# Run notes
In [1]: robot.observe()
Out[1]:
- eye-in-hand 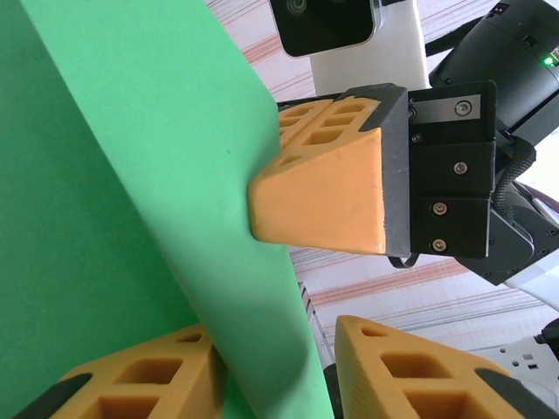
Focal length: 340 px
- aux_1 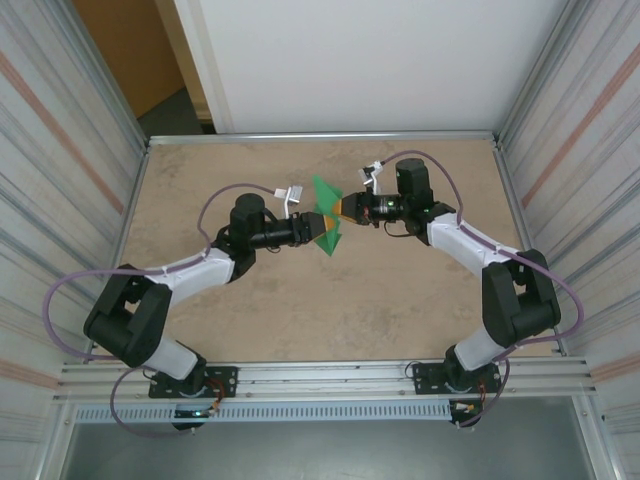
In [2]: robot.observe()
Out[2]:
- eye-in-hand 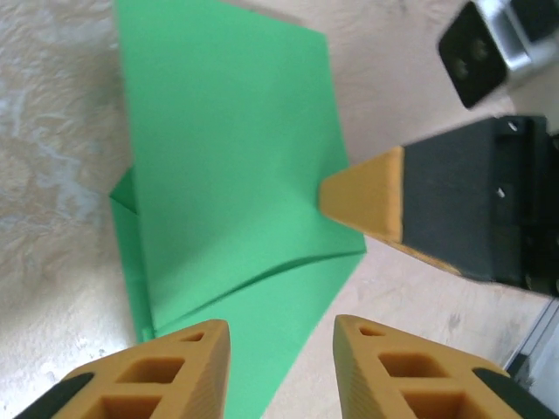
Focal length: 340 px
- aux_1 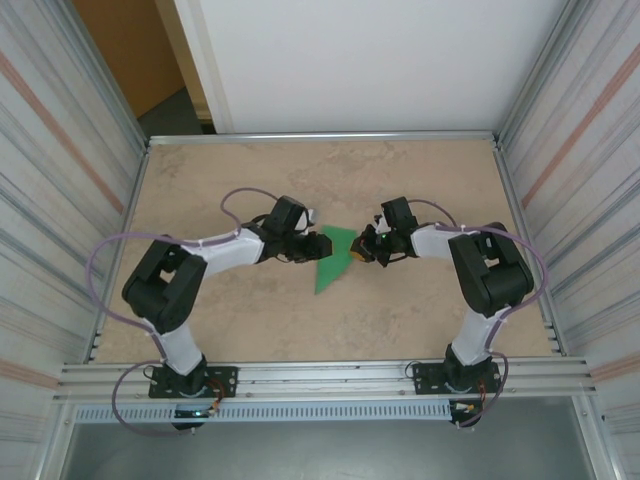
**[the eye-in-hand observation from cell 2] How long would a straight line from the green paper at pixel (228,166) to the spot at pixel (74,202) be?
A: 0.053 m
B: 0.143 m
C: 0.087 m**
A: 0.053 m

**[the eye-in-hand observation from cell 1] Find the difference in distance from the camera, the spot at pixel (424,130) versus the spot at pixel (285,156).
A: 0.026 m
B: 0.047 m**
B: 0.047 m

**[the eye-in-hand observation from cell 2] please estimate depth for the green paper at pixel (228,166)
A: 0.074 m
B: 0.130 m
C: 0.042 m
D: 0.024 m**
B: 0.130 m

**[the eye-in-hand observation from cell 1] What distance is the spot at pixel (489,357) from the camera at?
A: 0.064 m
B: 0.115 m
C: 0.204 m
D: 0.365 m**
D: 0.365 m

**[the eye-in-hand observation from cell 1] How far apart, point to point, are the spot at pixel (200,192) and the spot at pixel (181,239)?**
0.011 m.

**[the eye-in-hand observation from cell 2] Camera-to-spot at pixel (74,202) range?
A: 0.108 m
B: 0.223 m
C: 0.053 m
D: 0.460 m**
A: 0.108 m

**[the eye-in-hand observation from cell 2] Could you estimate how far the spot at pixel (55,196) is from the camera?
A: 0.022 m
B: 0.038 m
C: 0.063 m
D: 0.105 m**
D: 0.105 m

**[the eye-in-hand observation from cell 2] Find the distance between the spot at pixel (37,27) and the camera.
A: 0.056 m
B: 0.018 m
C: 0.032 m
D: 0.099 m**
D: 0.099 m

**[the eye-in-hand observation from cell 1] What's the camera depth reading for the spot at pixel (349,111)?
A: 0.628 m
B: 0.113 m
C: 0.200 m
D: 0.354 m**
B: 0.113 m

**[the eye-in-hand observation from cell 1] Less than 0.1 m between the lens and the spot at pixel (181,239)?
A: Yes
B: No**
A: Yes

